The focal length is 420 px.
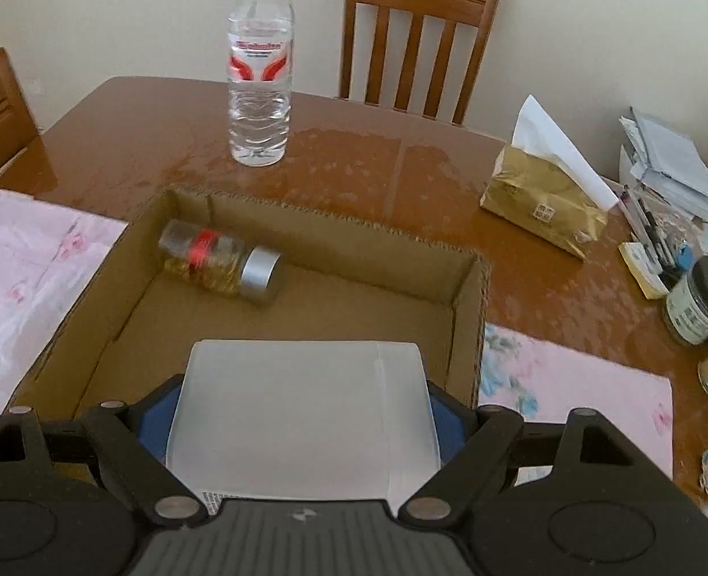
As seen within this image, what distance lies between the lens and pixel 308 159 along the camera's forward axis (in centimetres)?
45.6

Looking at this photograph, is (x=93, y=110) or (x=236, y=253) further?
(x=93, y=110)

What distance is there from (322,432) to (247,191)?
1.140 ft

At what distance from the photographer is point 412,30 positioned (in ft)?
3.113

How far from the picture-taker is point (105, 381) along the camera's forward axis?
261mm

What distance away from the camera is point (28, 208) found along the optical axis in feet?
1.178

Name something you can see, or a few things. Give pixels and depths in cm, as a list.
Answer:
- white plastic container [302,417]: 11.3 cm

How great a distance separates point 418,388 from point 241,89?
0.347 metres

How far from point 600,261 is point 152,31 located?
139.9cm

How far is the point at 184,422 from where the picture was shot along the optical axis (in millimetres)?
106

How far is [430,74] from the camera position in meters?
1.042

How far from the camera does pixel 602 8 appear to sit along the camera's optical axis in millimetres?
798

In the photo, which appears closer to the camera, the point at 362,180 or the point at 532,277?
the point at 532,277

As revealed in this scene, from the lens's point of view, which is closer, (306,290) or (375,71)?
(306,290)

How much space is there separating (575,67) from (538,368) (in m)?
1.032

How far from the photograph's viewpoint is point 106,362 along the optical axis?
0.881 ft

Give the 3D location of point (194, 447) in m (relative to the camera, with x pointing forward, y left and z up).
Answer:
(0.104, 0.042, -0.044)

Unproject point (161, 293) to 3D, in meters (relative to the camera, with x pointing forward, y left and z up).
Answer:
(0.313, 0.152, -0.005)
